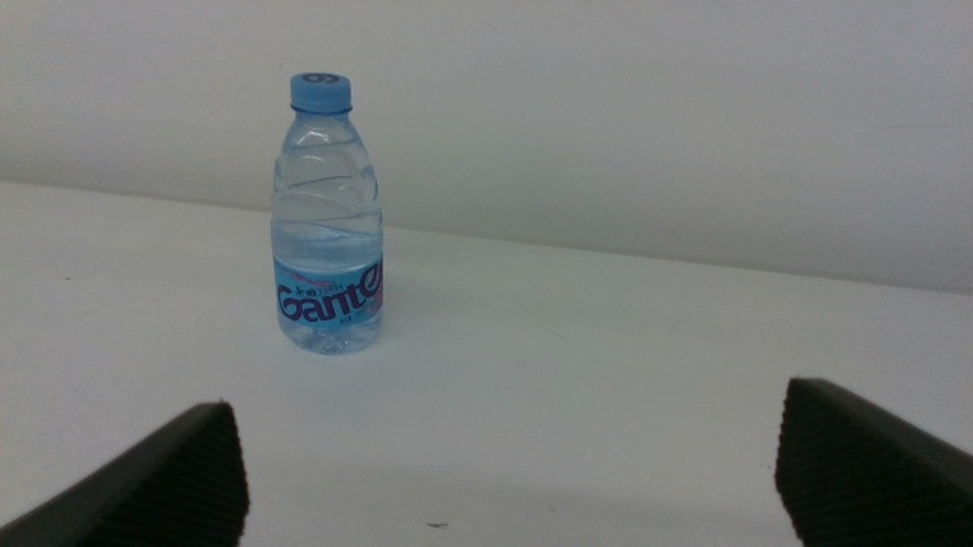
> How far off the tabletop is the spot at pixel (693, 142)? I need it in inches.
3.8 inches.
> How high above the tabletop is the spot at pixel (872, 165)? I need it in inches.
3.7 inches.
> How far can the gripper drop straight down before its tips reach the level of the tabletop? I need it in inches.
7.0 inches.
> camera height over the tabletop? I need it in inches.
10.3 inches.
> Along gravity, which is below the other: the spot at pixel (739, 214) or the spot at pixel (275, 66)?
The spot at pixel (739, 214).
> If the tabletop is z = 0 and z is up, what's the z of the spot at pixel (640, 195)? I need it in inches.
1.6 inches.
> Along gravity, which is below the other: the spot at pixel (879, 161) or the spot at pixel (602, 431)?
The spot at pixel (602, 431).
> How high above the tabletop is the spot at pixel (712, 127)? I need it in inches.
4.4 inches.
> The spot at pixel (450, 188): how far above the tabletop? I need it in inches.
1.0 inches.
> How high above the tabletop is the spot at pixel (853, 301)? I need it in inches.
0.0 inches.
